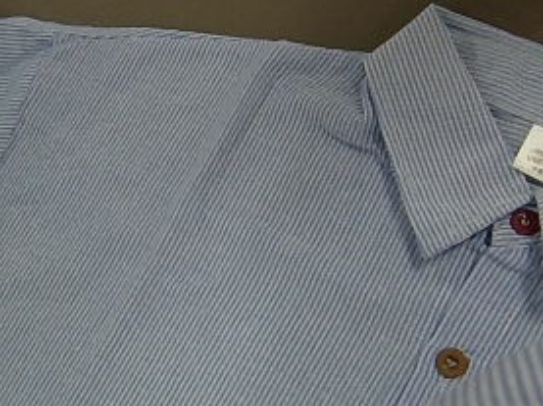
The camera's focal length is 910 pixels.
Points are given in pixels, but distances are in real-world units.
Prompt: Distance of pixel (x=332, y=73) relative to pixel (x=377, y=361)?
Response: 144 millimeters

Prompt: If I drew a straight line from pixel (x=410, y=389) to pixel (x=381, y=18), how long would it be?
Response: 184 millimeters

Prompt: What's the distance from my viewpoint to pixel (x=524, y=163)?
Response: 426 millimeters

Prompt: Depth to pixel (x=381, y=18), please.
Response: 466 millimeters

